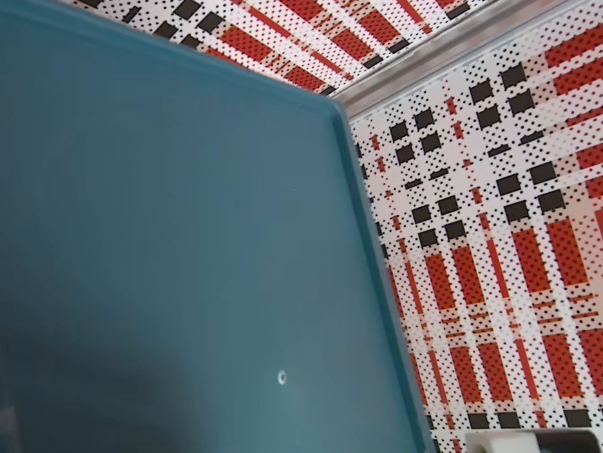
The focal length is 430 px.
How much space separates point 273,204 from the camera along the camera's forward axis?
0.158 meters

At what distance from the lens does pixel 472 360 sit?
1.929 feet

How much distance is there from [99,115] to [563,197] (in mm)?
550

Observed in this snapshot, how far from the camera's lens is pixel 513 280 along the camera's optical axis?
56.7 cm

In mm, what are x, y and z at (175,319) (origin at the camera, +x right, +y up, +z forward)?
(-32, -22, 105)

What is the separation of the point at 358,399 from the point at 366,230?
7.2cm

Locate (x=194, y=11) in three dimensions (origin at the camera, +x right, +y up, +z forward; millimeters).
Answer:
(-104, 187, 413)

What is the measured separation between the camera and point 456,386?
0.597 meters

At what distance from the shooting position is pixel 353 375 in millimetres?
169

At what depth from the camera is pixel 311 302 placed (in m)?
0.160

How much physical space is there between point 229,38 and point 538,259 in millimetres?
417

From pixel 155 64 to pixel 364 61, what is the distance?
49.8 centimetres

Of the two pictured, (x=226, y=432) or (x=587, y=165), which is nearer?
(x=226, y=432)

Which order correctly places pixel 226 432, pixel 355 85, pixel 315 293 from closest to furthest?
pixel 226 432 < pixel 315 293 < pixel 355 85

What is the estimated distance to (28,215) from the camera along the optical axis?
0.267 feet

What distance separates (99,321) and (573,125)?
57.1 centimetres

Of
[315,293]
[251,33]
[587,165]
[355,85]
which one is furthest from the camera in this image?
[355,85]

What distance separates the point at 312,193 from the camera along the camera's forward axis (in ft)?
0.599

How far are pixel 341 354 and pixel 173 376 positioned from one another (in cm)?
8.2

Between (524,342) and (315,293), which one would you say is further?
(524,342)

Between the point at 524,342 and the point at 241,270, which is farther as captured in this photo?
the point at 524,342

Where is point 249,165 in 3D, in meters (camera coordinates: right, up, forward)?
(-0.019, 0.019, 0.152)

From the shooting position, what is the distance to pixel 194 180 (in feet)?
0.416
